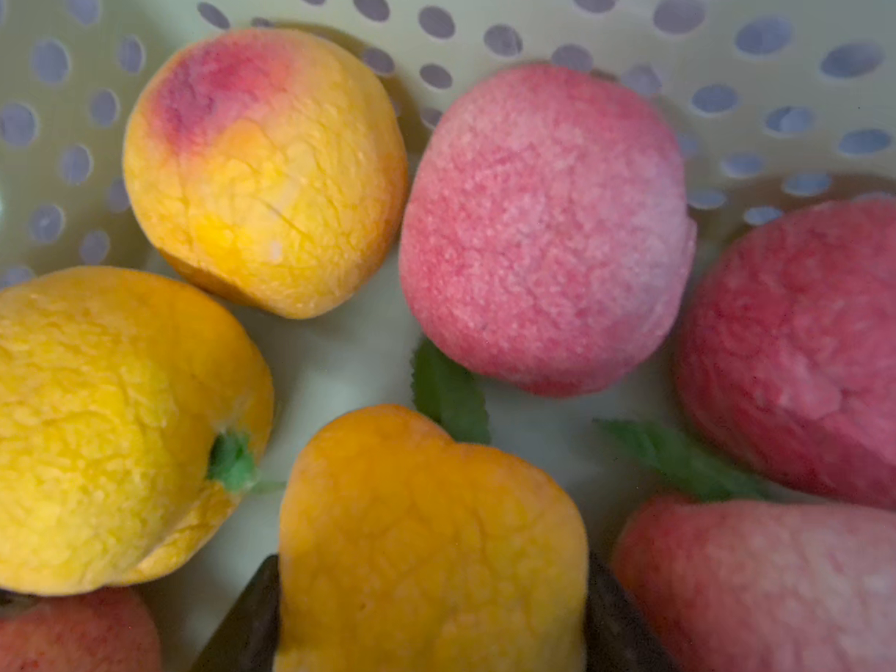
<question>Is the peach @ (546, 229)'s width under 12 centimeters? Yes or no?</question>
<answer>Yes.</answer>
<question>For this image, determine the depth of the peach @ (546, 229).</question>
<answer>9.1 centimeters.</answer>
